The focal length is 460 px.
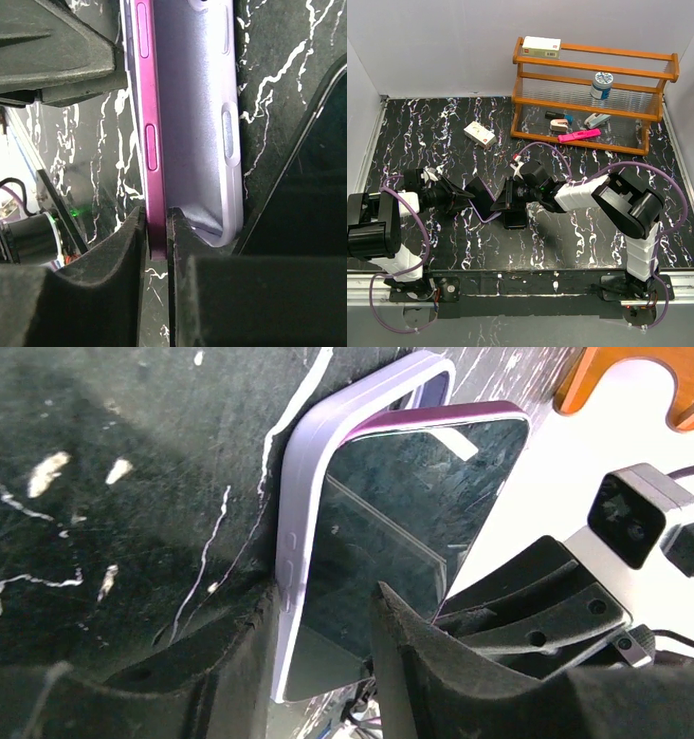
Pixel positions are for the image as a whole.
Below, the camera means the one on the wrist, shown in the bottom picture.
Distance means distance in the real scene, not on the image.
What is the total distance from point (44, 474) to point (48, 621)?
0.029 metres

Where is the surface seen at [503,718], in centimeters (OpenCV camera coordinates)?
(1.5, 1.7, 4.6)

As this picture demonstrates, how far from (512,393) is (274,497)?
0.285 metres

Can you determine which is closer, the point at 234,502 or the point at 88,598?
the point at 88,598

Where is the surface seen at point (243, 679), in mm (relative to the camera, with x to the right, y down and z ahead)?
(-21, 28, 94)

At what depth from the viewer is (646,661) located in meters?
0.228

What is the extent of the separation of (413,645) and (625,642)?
191 millimetres

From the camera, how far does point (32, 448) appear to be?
5.7 centimetres

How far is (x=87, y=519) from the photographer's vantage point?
0.235 ft

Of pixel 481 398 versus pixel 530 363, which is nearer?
pixel 481 398

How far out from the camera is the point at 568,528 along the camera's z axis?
2.633 feet

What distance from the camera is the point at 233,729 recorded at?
8.5cm

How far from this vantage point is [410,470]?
5.30 inches

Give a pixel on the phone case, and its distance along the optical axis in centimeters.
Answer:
[295,504], 11.8 centimeters

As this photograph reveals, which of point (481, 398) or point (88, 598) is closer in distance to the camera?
point (88, 598)

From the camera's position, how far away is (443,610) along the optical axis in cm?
23.9

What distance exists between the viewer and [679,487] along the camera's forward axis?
0.759 ft

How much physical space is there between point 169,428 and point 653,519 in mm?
234
